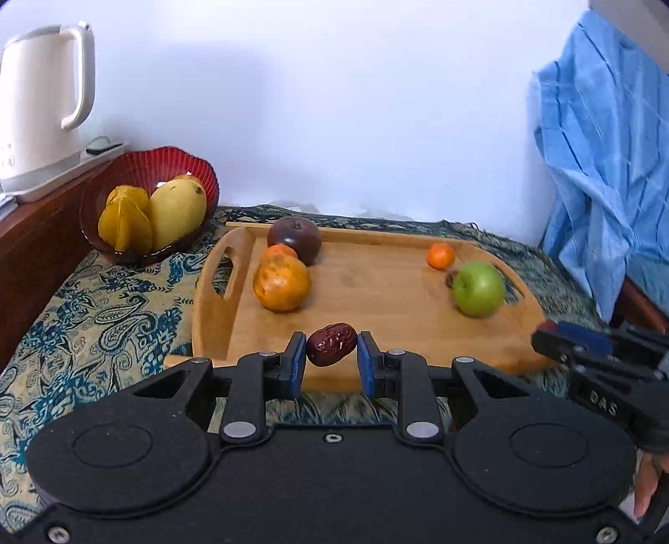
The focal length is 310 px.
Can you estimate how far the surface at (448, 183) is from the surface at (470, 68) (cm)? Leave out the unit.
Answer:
26.2
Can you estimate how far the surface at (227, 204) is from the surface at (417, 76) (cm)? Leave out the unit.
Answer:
46.3
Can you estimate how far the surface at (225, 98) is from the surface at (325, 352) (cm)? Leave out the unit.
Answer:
55.2
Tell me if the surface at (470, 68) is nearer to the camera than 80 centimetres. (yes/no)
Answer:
yes
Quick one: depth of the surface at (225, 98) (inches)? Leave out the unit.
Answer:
20.2
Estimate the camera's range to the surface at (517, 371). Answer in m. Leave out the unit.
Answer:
0.246
